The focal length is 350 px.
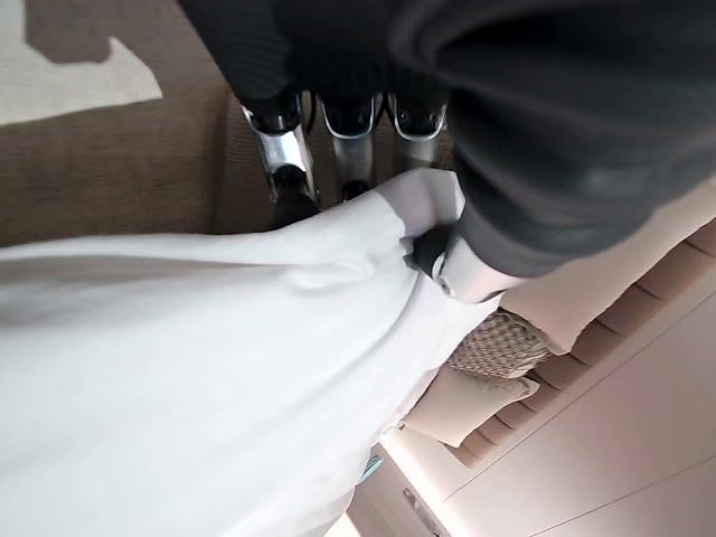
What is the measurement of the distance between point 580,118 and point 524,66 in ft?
0.081

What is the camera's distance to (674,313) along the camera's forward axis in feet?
3.406

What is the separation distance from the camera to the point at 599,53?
0.097m

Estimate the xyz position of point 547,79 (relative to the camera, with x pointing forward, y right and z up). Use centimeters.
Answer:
(10.8, 5.6, 6.4)

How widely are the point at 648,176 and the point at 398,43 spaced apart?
10.4 centimetres

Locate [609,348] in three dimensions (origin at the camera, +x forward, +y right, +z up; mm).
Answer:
(1116, 771, -190)

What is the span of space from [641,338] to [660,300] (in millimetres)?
128

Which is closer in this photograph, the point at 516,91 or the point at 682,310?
the point at 516,91

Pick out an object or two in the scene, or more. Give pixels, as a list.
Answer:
- white cloth [223,369]
- woven cushion [497,344]

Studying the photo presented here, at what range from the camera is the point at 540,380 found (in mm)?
1215

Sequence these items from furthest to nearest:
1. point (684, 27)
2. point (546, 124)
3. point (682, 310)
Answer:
point (682, 310)
point (546, 124)
point (684, 27)

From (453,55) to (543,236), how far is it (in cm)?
9.6

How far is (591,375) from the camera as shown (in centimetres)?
115.0

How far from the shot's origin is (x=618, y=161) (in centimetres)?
12.3

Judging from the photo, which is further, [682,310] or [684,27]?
[682,310]

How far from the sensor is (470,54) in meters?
0.116

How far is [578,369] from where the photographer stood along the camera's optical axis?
3.799 feet

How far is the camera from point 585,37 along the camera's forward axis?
9.5cm
